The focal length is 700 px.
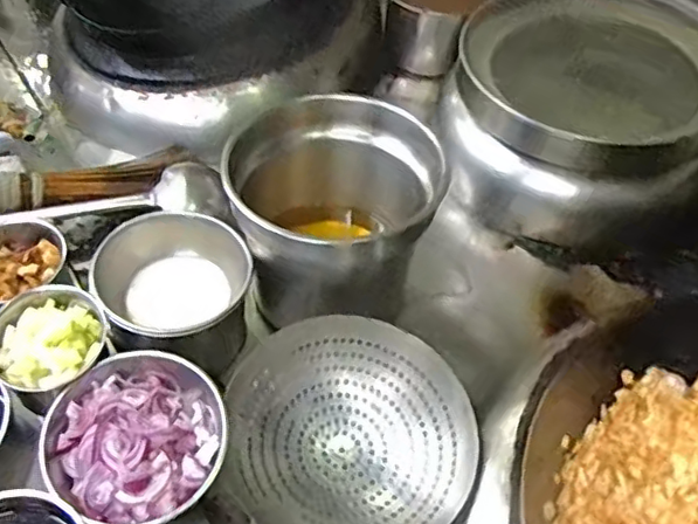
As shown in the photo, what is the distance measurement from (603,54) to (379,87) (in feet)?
1.10

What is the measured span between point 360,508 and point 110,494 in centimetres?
24.1

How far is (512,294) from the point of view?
0.97 m

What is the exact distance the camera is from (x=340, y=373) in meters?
0.74

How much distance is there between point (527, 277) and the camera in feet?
3.20

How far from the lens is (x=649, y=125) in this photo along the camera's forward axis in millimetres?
961

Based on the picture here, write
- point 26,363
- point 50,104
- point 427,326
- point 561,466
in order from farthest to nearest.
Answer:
point 50,104, point 427,326, point 26,363, point 561,466

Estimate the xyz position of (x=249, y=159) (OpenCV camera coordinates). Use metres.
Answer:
(-0.117, -0.119, 0.805)

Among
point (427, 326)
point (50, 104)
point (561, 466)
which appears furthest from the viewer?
point (50, 104)

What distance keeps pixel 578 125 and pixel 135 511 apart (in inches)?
29.17

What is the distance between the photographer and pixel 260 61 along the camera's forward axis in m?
1.00

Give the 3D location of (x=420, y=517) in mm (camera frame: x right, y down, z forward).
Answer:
(64, 237, 658)

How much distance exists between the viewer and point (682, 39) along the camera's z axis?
955 millimetres

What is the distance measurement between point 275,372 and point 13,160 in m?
0.52

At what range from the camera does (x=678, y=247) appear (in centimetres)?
95.8

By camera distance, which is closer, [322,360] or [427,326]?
[322,360]

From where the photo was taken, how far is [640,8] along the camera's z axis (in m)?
0.96

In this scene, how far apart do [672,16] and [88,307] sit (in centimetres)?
80.3

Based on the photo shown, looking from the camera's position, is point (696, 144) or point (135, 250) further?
point (696, 144)

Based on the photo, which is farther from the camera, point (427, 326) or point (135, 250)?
point (427, 326)

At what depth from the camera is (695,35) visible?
94.9 centimetres

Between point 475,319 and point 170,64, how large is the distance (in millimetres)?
556

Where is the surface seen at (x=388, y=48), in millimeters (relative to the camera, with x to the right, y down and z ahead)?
(60, -343, 1154)
